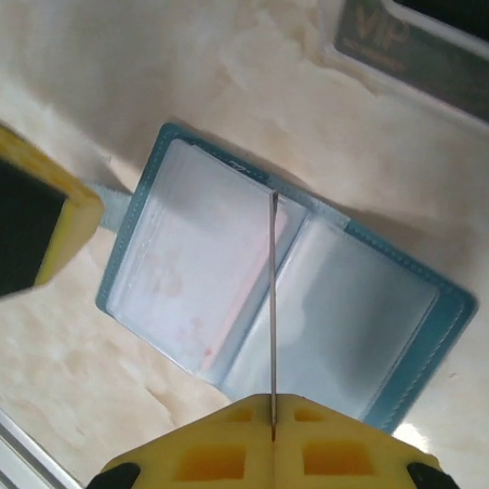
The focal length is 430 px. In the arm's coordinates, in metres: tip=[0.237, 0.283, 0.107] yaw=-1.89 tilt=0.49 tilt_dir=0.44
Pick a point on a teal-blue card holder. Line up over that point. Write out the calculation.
Teal-blue card holder: at (359, 316)
Spot straight below the gripper: (350, 316)
Gap right in the picture ≈ 0.004 m
Gap up in the picture ≈ 0.000 m
Picture right, in the arm's axes = (cos(yaw), sin(yaw)) = (cos(-1.89), sin(-1.89)) = (-0.314, -0.949)
Picture up, in the arm's axes = (-sin(yaw), cos(yaw)) = (0.949, -0.314)
Move = gap right * picture right + gap up * picture up = 0.004 * (-0.314, -0.949) + 0.000 * (0.949, -0.314) = (-0.001, -0.004) m
New position = tip + move = (0.237, 0.283) + (-0.001, -0.004) = (0.236, 0.279) m
Distance to move = sqrt((-0.001)^2 + (-0.004)^2) = 0.004 m
Lined up before moving (within 0.02 m)? 0.004 < 0.02, so yes
